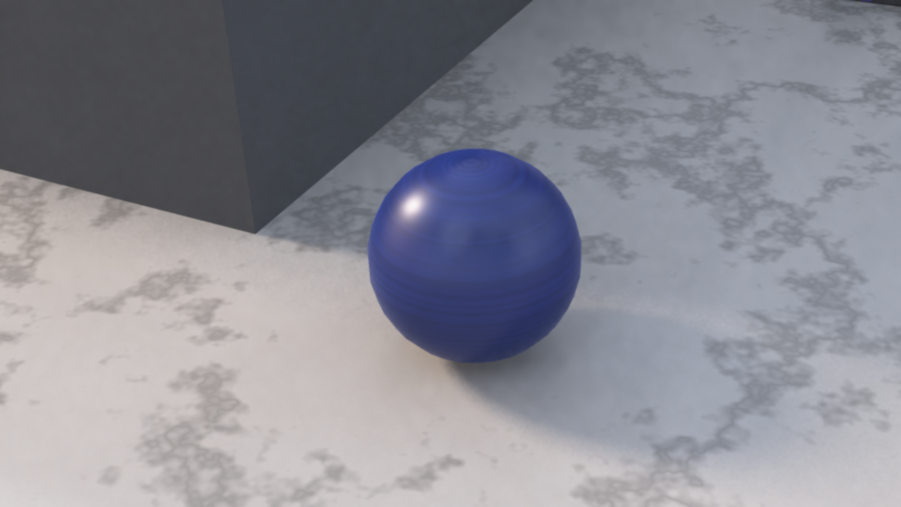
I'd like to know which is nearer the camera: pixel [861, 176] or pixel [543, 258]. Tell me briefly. Should be pixel [543, 258].
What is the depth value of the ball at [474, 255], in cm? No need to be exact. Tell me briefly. Roughly 23 centimeters.
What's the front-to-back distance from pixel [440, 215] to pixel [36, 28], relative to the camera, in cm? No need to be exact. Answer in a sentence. The gap is 7 centimeters.
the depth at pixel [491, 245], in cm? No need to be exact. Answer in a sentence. I'd say 23 centimeters.
